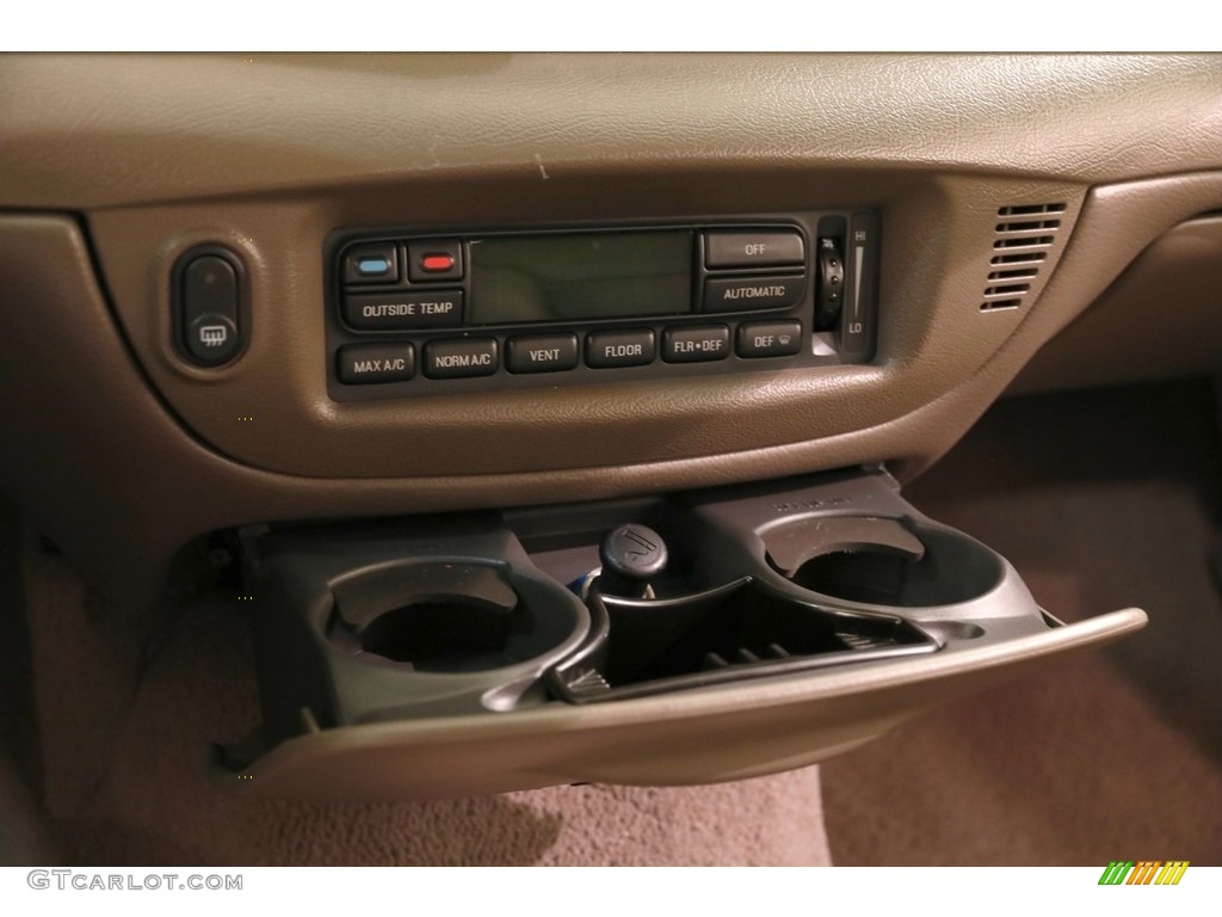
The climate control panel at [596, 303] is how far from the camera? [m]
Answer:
0.747 metres.
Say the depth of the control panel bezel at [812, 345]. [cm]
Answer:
79.3 centimetres.
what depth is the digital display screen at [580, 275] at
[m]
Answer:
0.739 metres.
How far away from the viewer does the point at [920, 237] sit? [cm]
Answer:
78.1 centimetres.
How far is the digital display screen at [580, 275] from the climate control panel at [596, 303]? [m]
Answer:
0.014 metres.
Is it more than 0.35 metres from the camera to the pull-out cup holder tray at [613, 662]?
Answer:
Yes.
